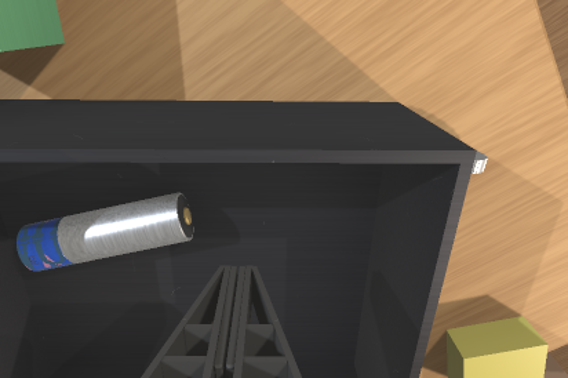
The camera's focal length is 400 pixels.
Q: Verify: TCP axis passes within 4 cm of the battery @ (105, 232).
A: no
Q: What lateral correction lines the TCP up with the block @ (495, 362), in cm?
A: right by 12.4 cm
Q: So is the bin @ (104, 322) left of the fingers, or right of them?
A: left
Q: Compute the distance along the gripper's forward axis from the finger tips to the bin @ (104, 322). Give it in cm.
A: about 6.2 cm
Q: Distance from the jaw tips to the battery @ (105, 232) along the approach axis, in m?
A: about 0.042 m
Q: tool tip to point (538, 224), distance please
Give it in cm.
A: about 15.5 cm
